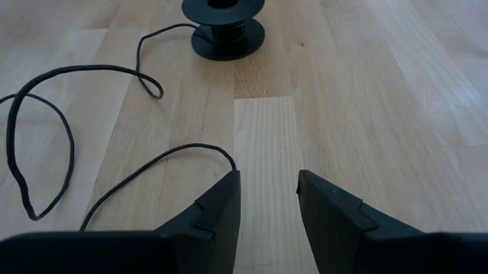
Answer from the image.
> Which gripper-frame move puts the fingers right at the small round black spool?
A) left by 2.3 centimetres / up by 6.9 centimetres / forward by 10.5 centimetres
B) left by 2.3 centimetres / down by 6.9 centimetres / forward by 10.5 centimetres
C) right by 2.3 centimetres / up by 6.9 centimetres / forward by 10.5 centimetres
D) right by 2.3 centimetres / down by 6.9 centimetres / forward by 10.5 centimetres
A
